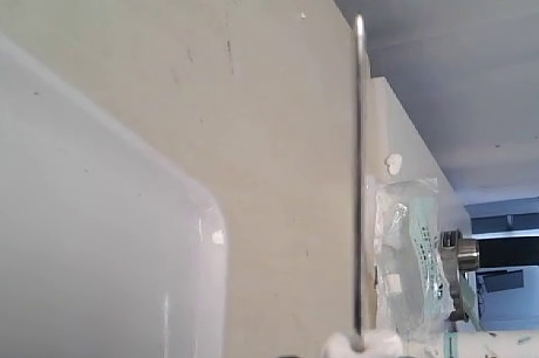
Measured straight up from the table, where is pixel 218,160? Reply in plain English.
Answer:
It's 0.0 cm up.
